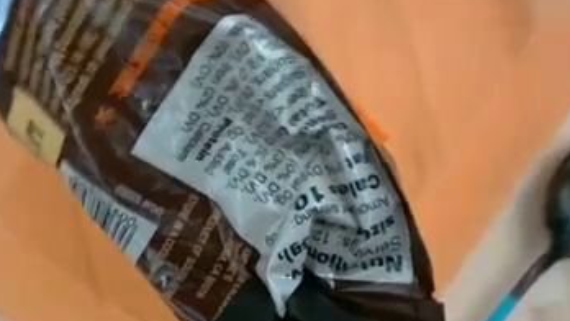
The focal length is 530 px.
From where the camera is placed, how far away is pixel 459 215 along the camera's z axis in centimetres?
26.5

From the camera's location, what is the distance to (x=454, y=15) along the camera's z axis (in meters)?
0.27

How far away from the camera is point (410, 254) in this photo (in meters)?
0.10

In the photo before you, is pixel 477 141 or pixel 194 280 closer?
pixel 194 280

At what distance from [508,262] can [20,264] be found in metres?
0.24

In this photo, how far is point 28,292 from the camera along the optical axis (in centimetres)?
24.3

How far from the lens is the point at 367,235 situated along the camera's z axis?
9.9 centimetres

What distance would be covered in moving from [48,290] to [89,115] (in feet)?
0.56

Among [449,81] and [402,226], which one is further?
[449,81]

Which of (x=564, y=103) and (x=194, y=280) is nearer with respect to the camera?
(x=194, y=280)

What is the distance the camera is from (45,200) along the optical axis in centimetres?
24.4

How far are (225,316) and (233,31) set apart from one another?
0.169 ft

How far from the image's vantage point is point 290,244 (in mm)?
97

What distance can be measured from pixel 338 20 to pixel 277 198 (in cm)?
18.5

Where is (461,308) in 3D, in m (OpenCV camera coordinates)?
(0.084, 0.072, 0.262)

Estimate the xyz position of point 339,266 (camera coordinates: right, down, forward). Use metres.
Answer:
(0.010, 0.020, 0.099)

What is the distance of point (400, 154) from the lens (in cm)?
26.5

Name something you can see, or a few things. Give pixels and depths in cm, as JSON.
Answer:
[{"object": "brown snack packet", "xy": [192, 126], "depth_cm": 10.3}, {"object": "blue-handled spoon", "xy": [554, 233], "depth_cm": 25.4}, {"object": "orange lid", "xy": [521, 61], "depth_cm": 27.3}]
